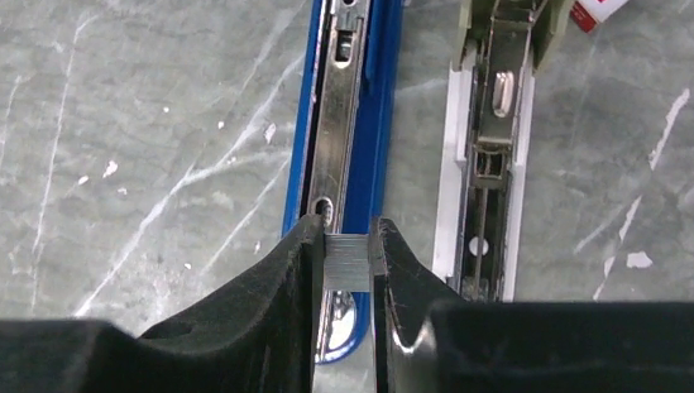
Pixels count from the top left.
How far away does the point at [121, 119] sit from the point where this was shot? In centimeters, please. About 22.0 cm from the camera.
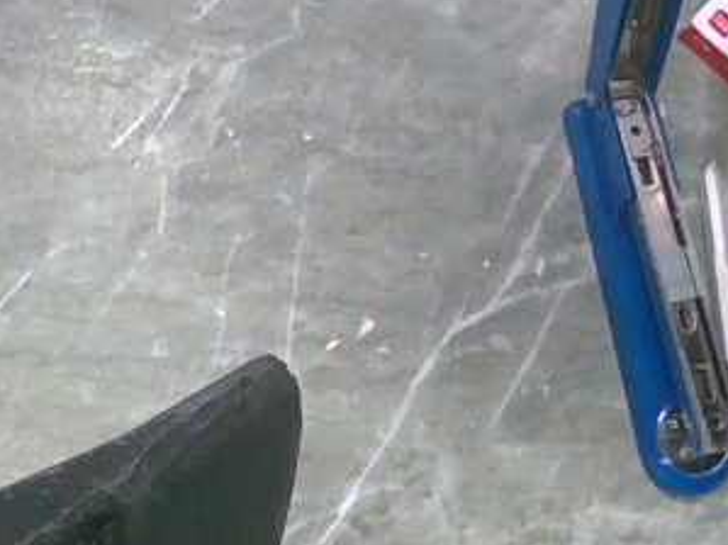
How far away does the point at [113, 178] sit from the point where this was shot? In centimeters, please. About 37.8 cm from the camera.
